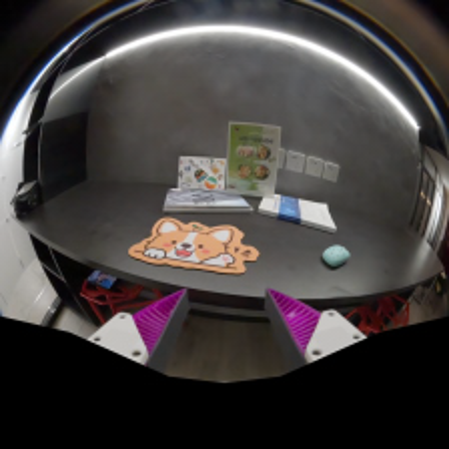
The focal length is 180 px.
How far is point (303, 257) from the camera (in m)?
0.400
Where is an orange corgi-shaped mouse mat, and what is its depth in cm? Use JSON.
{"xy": [195, 245], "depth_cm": 39.1}
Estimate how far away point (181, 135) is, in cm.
72.2
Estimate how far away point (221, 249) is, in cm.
39.0
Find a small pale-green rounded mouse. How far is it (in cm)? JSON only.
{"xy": [335, 255], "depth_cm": 36.7}
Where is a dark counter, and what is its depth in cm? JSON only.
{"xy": [121, 211], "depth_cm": 51.2}
